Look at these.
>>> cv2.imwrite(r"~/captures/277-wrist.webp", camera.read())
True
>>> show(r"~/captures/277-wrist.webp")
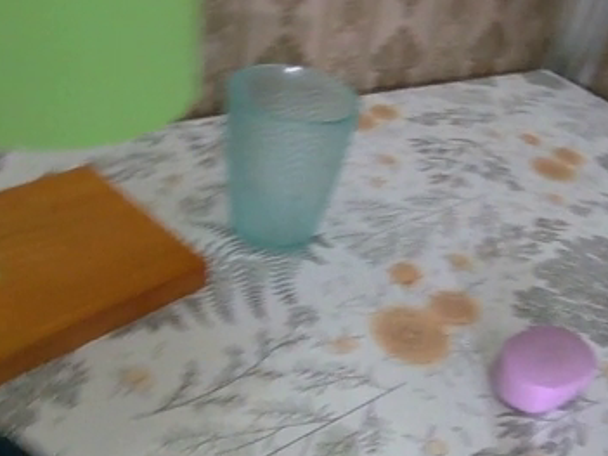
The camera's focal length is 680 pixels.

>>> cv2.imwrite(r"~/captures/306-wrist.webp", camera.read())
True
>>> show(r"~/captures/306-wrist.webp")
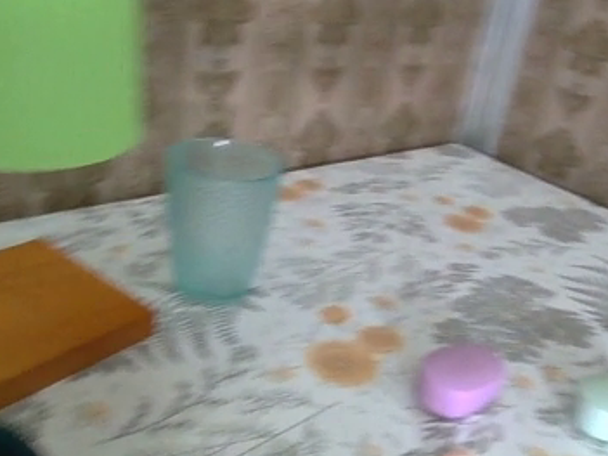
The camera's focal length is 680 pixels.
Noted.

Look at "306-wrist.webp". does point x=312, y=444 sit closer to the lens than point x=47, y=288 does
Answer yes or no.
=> yes
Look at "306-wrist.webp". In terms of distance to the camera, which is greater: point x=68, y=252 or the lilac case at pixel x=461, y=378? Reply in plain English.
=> For point x=68, y=252 versus the lilac case at pixel x=461, y=378, the deeper object is point x=68, y=252.
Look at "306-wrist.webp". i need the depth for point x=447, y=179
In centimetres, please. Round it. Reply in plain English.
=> Along the camera's viewing axis, point x=447, y=179 is 77 centimetres out.
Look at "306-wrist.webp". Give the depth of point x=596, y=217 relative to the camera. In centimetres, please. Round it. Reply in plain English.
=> Looking through the camera, point x=596, y=217 is about 74 centimetres away.
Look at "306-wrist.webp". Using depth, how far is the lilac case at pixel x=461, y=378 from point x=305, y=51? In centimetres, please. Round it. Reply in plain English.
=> Straight-line distance, the lilac case at pixel x=461, y=378 to point x=305, y=51: 41 centimetres.
